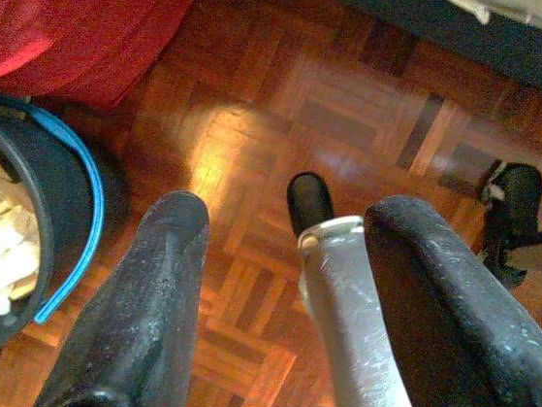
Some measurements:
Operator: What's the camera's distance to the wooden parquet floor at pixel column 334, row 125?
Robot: 63.0 centimeters
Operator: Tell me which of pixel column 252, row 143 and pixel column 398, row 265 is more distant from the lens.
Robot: Pixel column 252, row 143
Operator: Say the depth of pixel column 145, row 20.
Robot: 51.3 centimeters
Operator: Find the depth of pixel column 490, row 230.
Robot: 63.0 centimeters
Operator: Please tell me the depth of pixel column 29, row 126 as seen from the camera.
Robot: 42.7 centimeters
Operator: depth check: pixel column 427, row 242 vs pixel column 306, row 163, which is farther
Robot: Pixel column 306, row 163
